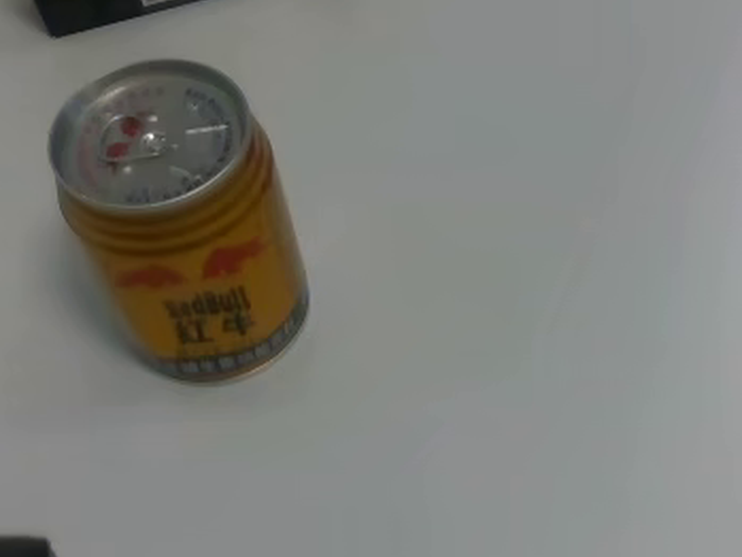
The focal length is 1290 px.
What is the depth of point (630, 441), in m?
0.419
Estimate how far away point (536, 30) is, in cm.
53.7
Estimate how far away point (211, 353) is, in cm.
42.6
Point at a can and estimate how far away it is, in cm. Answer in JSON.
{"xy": [160, 149], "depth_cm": 38.8}
